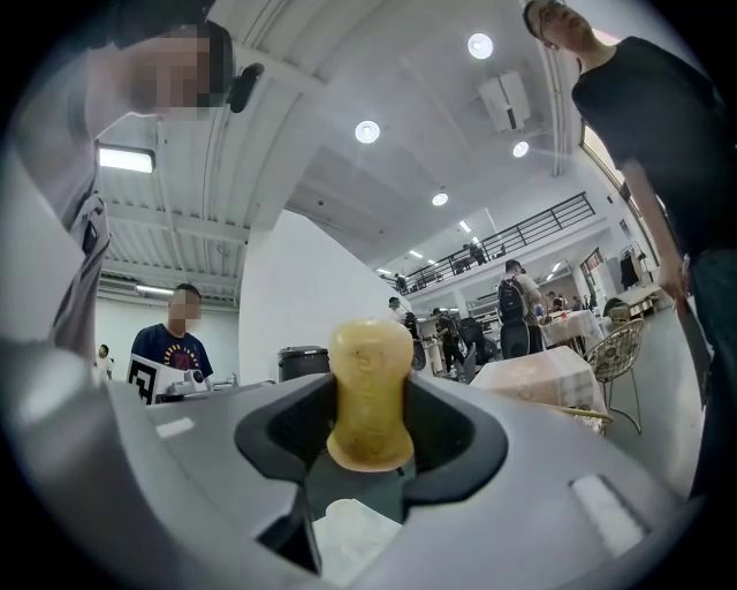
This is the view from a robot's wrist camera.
The z-distance from the camera to the spot at pixel (441,285) is 19.7 feet.
The z-distance from the camera to the spot at pixel (280,352) is 5.8 feet.
The z-distance from the camera to the spot at pixel (248,168) is 4.0 feet.
The z-distance from the camera to the spot at pixel (354,289) is 11.5 feet.
